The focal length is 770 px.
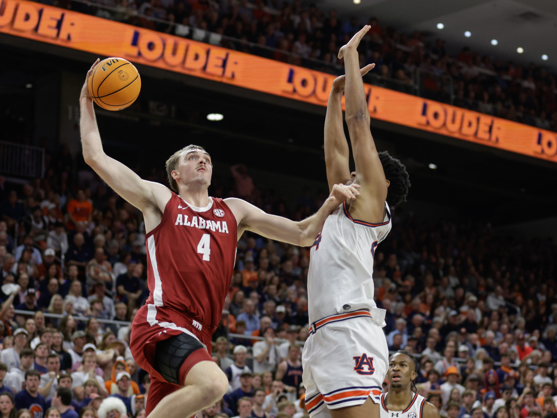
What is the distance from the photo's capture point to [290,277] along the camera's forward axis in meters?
16.6

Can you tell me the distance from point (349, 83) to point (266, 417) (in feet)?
23.0

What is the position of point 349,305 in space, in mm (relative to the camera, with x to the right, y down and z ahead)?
(436, 595, 4765)

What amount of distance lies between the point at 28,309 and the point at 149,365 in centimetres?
743

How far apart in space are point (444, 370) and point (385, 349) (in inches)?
389

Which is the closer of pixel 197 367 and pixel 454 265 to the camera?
pixel 197 367

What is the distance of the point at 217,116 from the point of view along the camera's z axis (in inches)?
825

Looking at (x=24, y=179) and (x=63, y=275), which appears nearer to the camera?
(x=63, y=275)

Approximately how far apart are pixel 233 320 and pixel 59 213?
13.7 feet

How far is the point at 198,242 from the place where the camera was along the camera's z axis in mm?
4959

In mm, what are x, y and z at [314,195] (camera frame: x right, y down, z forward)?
(1223, -438, 25987)

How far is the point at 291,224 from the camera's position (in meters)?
5.31

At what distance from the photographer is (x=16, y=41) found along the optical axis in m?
14.7

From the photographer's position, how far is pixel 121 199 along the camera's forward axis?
16.5m

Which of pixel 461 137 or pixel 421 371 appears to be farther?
pixel 461 137

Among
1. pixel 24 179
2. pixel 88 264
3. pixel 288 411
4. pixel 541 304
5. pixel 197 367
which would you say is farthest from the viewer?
pixel 541 304

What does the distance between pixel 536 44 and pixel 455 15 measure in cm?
365

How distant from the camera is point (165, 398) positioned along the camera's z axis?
176 inches

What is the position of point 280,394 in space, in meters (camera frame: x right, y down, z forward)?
(0.03, 2.70, 11.24)

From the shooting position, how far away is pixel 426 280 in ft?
61.6

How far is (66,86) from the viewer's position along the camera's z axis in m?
18.4

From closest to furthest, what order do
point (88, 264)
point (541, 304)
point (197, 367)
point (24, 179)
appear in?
point (197, 367)
point (88, 264)
point (24, 179)
point (541, 304)

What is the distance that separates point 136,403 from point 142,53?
814 cm
